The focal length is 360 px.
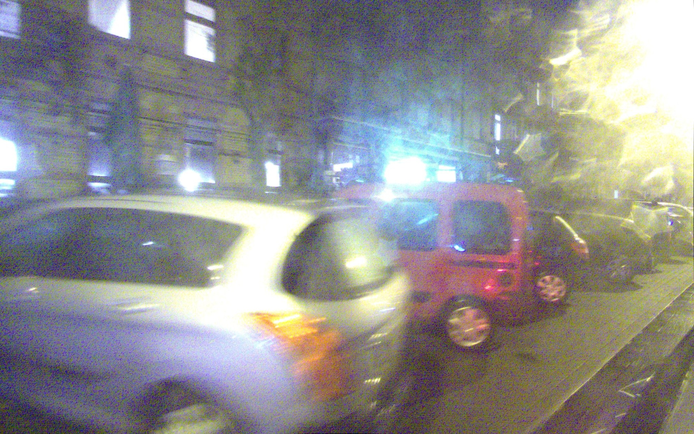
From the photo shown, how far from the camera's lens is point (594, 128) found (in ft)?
115

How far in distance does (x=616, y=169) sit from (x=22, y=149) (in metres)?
47.6

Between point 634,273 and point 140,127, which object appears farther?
point 140,127

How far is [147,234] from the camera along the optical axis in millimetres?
2063

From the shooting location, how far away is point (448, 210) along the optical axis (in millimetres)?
3897

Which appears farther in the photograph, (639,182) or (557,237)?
(639,182)

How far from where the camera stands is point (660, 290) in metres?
6.79

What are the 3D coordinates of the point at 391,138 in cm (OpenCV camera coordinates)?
(224, -328, 1647)

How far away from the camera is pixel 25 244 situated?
245cm

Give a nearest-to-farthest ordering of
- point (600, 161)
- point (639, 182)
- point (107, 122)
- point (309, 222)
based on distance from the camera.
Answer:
point (309, 222)
point (107, 122)
point (600, 161)
point (639, 182)

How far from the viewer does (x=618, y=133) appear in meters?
37.6

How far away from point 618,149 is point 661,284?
133 ft

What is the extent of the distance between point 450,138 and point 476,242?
16.9 meters

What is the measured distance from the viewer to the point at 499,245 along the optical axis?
12.2 feet

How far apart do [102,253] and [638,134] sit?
6035 centimetres

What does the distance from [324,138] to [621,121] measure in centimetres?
4364

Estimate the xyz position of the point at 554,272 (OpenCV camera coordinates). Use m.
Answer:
(3.32, 0.90, 5.63)

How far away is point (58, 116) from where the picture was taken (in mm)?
8832

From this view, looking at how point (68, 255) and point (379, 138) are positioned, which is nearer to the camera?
point (68, 255)

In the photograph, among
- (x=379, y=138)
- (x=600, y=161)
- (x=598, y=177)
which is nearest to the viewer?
(x=379, y=138)

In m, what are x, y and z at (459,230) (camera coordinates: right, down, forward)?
(1.25, 0.18, 3.85)

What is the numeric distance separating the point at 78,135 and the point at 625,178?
47.7 metres

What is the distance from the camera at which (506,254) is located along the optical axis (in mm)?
3687
